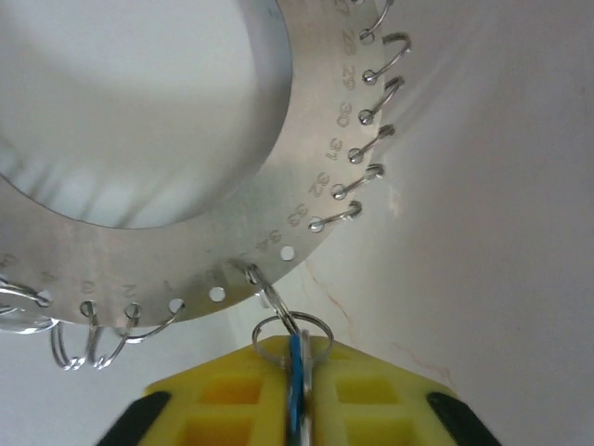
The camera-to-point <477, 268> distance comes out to 145 millimeters.
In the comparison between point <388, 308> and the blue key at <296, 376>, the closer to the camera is the blue key at <296, 376>.
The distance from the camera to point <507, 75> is 136 millimeters.
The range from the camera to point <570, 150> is 148 millimeters.
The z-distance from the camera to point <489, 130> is 137 millimeters.
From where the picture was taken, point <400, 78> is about 124 millimeters away.
